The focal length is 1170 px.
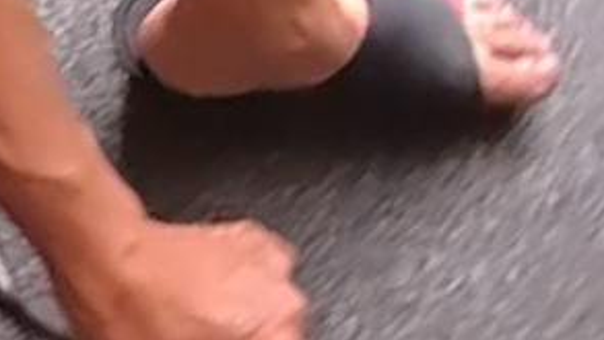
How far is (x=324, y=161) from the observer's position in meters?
0.682

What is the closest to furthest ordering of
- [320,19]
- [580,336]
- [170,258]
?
[170,258] < [320,19] < [580,336]

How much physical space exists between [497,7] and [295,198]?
0.520ft

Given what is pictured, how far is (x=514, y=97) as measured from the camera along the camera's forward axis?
65.1 centimetres

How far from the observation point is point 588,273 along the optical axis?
65.4 cm

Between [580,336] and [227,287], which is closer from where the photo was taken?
[227,287]

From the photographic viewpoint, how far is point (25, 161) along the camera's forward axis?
0.388 m

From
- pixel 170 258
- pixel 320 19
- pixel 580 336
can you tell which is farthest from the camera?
pixel 580 336

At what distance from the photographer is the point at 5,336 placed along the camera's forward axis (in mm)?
654

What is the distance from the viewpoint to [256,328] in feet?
1.526

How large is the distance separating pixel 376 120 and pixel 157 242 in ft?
0.824

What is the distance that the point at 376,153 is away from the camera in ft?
2.235

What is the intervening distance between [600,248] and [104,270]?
0.333 metres

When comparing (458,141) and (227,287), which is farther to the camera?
(458,141)

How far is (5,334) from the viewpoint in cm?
65.4

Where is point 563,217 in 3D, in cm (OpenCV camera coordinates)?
(14.9, 2.7, 66.3)

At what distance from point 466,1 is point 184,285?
286 mm

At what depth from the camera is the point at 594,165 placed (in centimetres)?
67.6

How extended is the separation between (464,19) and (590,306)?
175 millimetres

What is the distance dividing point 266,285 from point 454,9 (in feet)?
0.803

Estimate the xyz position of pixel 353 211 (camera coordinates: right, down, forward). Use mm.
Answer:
(30, 24, 669)

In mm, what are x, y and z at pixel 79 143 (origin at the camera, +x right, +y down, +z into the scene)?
(-78, -9, 416)

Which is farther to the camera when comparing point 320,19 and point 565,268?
point 565,268
